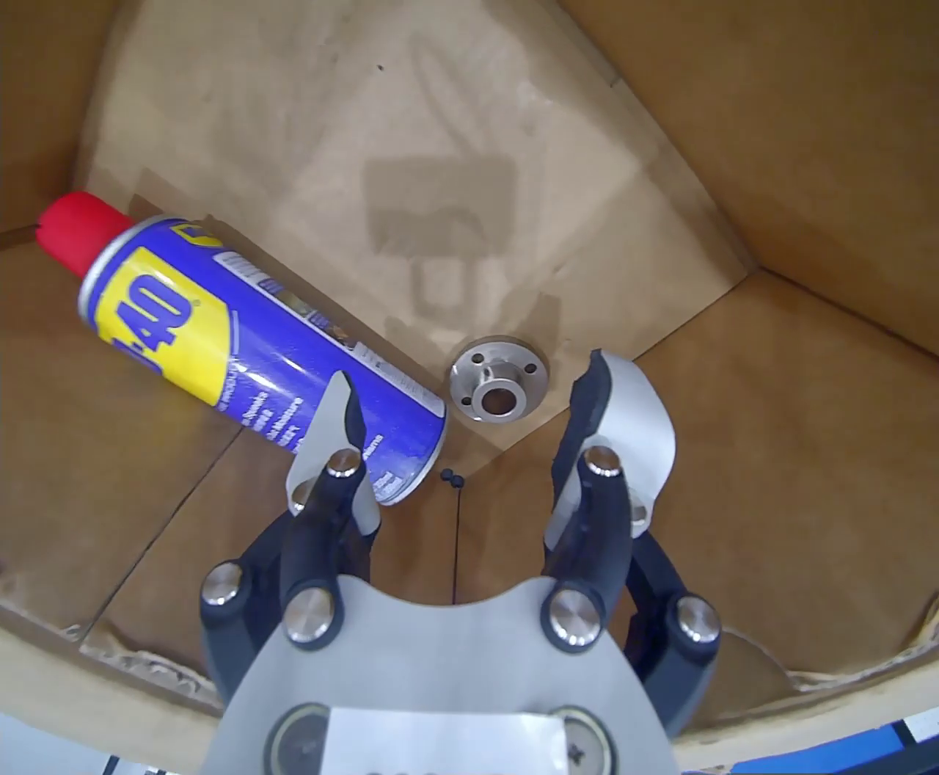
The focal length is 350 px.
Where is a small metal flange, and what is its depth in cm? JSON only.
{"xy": [499, 386], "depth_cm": 18.6}
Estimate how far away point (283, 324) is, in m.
0.146
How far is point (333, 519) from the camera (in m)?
0.074
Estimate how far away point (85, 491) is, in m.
0.116
